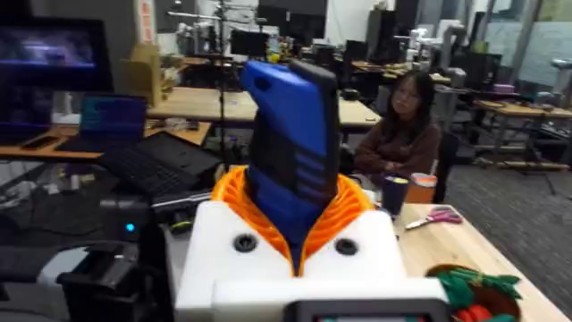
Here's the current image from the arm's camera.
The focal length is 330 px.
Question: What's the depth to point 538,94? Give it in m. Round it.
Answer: 3.8

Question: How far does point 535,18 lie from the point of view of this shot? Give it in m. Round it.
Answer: 4.4

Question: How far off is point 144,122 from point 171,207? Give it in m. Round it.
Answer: 1.6

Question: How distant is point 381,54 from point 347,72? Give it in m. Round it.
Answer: 0.8

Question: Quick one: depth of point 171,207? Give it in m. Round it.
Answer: 0.3

